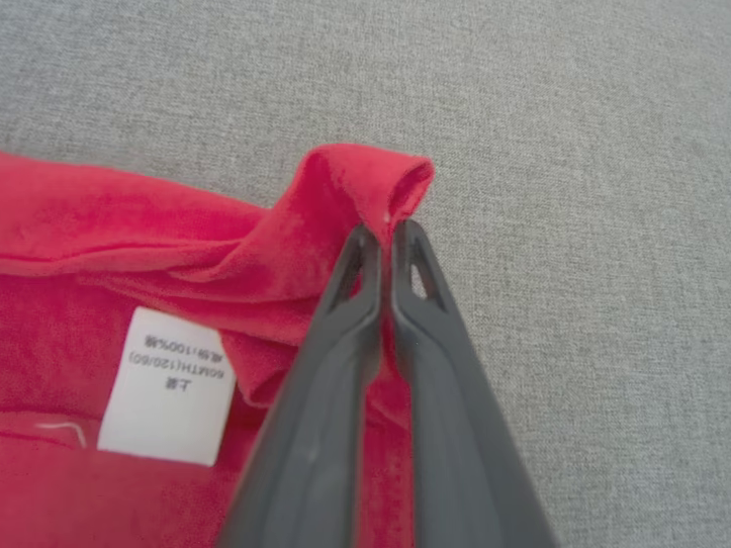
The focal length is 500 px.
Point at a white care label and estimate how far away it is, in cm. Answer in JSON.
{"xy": [172, 392], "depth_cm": 11.5}
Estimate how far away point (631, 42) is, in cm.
25.0
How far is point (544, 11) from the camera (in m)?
0.24
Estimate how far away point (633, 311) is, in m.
0.18
